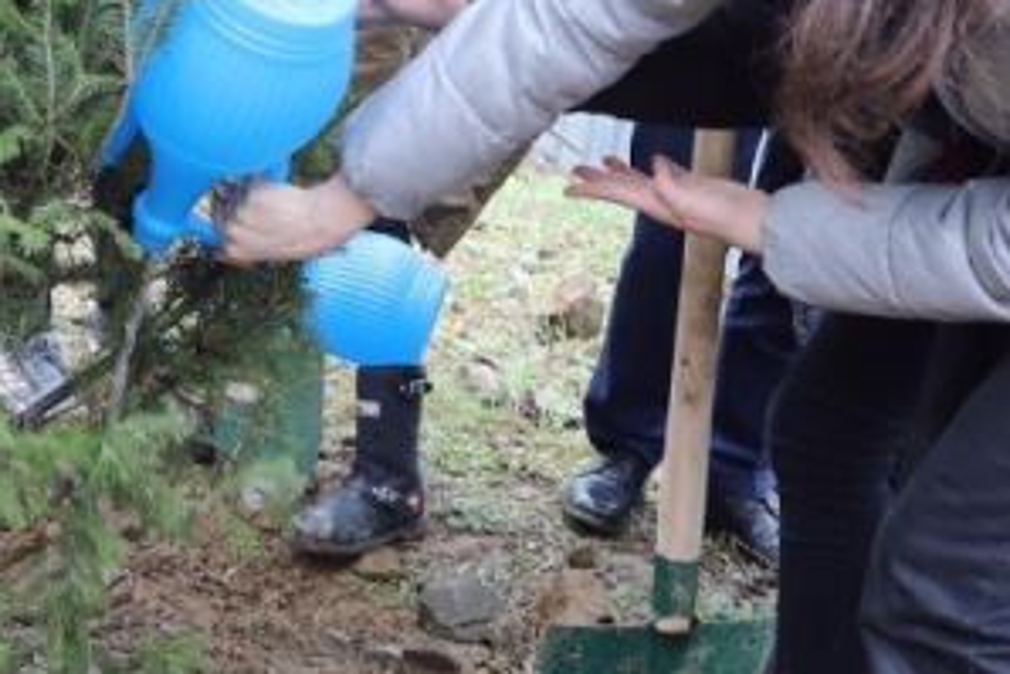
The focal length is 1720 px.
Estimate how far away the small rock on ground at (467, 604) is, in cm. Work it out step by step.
Edge pixels: (416, 601), (508, 601)
Real span ≈ 17.5 cm
Span in pixels = 508 - 416 = 92 px
Depth = focal length × real span / span in pixels = 1720 × 17.5 / 92 = 327.2 cm
